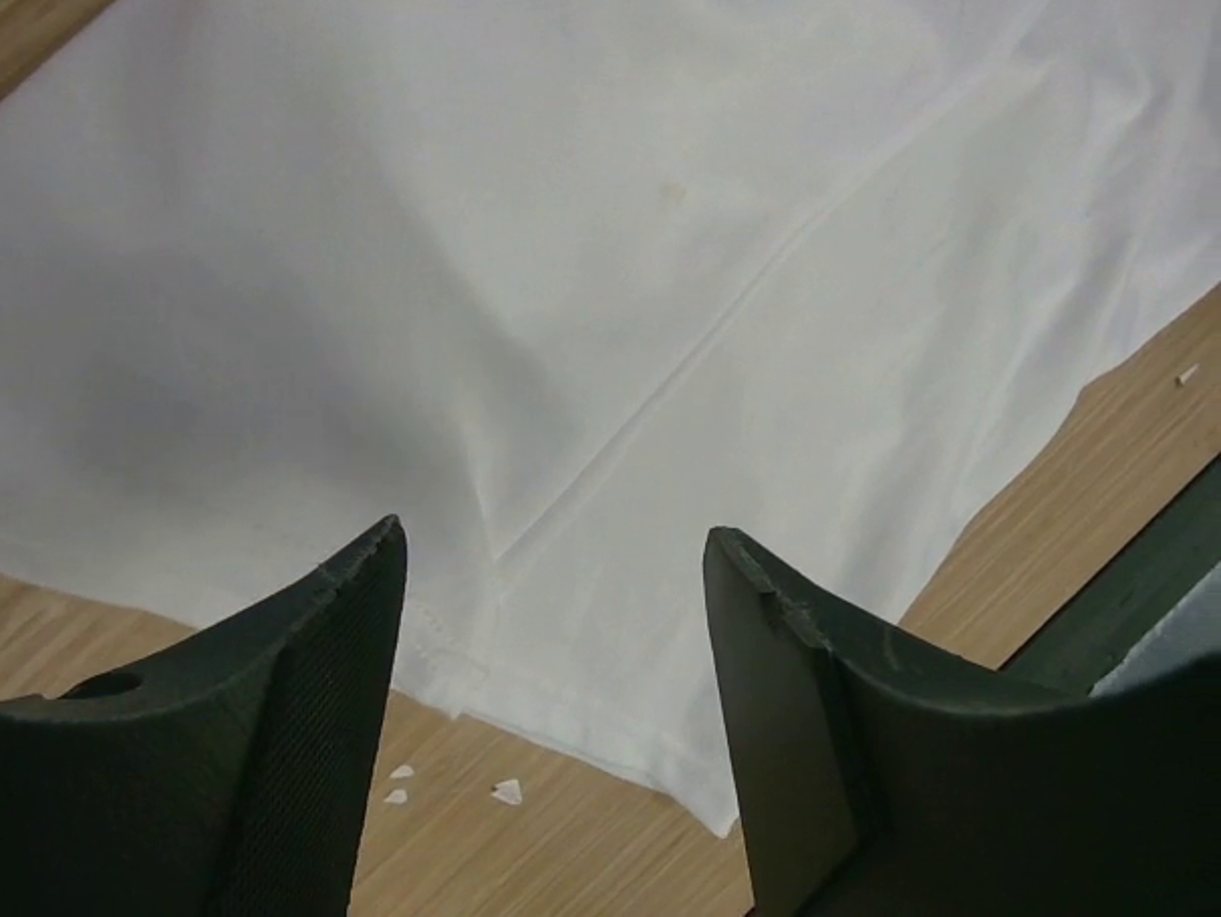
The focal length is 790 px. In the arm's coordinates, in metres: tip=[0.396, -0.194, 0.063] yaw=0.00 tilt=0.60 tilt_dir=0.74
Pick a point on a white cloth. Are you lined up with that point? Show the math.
White cloth: at (573, 260)
Going straight down, the gripper lands at: (469, 430)
Gap right in the picture ≈ 0.027 m
Gap up in the picture ≈ 0.037 m
Picture right, in the arm's axes = (cos(yaw), sin(yaw)) = (cos(0.00), sin(0.00)) = (1.000, 0.000)
Picture up, in the arm's axes = (-sin(yaw), cos(yaw)) = (0.000, 1.000)
Move = gap right · picture right + gap up · picture up = 0.027 · (1.000, 0.000) + 0.037 · (0.000, 1.000) = (0.027, 0.037) m
New position = tip + move = (0.396, -0.194) + (0.027, 0.037) = (0.423, -0.157) m
Length of the move = √(0.027² + 0.037²) = 0.046 m
Lined up (within 0.02 m)? 0.046 ≥ 0.02, so no
